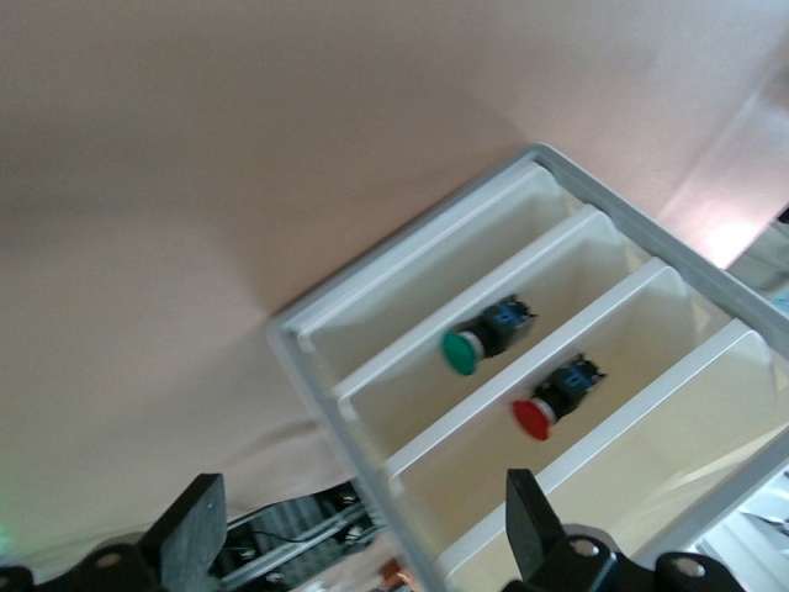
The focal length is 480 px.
How far left or right should I steer the arm to line up with the green-capped button?
A) left: 7.0cm
B) right: 7.0cm
Answer:
B) right: 7.0cm
To center the gripper's aim on the green-capped button, which vertical direction in the camera picture?
A) up
B) down
Answer:
A) up
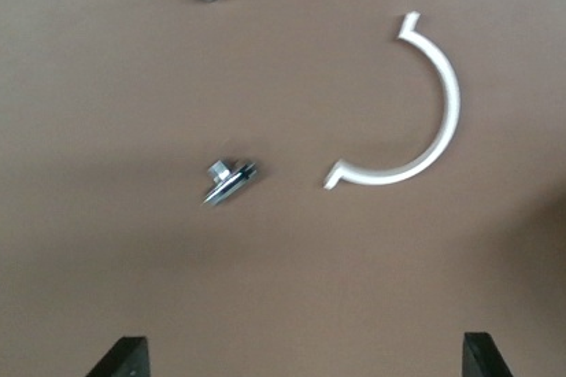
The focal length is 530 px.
How far left or right should I steer the arm to line up with the white curved strip @ [452, 102]?
A) right: 12.1cm
B) left: 12.1cm
Answer:
A) right: 12.1cm
To center the gripper's aim on the white curved strip @ [452, 102], which vertical direction in the camera picture?
A) up
B) down
Answer:
A) up
